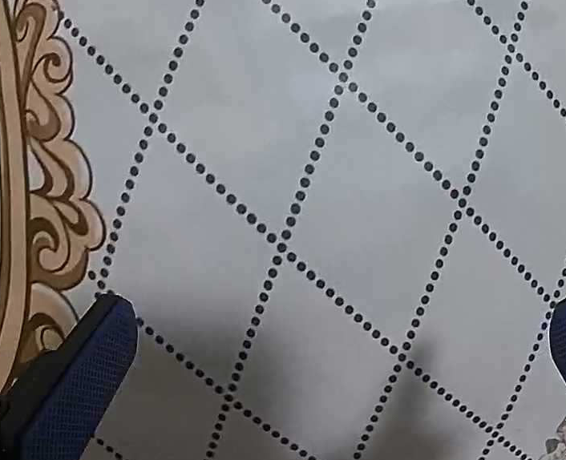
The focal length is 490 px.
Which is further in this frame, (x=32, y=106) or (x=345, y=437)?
(x=345, y=437)

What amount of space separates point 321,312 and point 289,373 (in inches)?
1.06

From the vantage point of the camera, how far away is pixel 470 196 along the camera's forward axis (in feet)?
0.556

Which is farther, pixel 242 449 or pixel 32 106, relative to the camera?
pixel 242 449

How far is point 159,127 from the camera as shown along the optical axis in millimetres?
162

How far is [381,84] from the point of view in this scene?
0.162m

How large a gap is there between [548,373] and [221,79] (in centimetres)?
17.6

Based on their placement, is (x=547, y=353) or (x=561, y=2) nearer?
(x=561, y=2)

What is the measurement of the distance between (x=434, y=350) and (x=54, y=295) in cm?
14.3

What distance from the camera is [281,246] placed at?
170 millimetres

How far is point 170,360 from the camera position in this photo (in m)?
0.175

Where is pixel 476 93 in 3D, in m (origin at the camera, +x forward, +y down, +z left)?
(0.163, -0.048, -0.070)

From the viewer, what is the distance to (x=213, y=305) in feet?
0.564

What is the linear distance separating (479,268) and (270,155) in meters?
0.088

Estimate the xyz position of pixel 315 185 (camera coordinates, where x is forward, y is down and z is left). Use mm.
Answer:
(167, -15, -11)

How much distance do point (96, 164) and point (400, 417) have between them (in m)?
0.147

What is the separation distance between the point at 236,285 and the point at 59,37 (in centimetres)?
10.8

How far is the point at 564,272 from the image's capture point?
17.7 cm

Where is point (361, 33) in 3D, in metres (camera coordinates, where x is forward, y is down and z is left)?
(0.159, -0.067, -0.026)

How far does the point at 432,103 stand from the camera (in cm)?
16.4

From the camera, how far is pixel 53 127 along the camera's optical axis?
0.524ft
